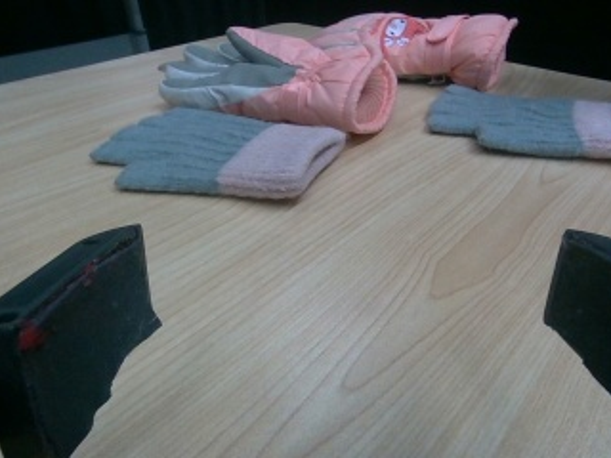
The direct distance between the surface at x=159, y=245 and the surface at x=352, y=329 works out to 106 millimetres.
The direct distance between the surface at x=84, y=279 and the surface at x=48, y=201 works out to 205 millimetres.
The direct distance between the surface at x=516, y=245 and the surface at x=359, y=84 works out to 141 millimetres.
